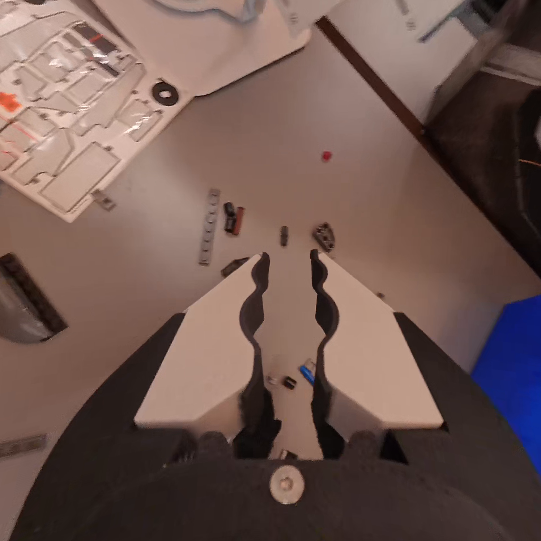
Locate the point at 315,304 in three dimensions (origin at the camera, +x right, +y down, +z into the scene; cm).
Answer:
(3.9, 2.8, 23.7)

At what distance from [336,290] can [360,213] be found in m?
0.184

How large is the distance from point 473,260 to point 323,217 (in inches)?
6.15

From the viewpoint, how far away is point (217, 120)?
10.59 inches

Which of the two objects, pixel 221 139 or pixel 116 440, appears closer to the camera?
pixel 116 440

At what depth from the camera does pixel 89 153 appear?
242mm

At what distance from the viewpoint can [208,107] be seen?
271 millimetres

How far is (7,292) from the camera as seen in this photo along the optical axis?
0.199 meters

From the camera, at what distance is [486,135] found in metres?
0.252

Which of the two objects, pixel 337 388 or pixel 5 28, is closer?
pixel 337 388

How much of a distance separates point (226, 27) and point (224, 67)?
1.85 inches

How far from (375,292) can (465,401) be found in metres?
0.191

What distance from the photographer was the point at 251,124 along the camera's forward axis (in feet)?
0.896

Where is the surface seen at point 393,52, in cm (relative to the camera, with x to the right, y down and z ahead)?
(14.0, -24.3, 32.6)

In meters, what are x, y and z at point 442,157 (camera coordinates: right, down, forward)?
(0.182, -0.118, 0.297)

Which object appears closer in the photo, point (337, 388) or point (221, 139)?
point (337, 388)

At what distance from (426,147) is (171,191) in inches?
10.11

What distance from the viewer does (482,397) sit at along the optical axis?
0.063 meters

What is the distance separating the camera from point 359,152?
284 millimetres

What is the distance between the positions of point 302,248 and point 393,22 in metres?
0.303

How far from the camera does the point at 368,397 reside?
6.5cm
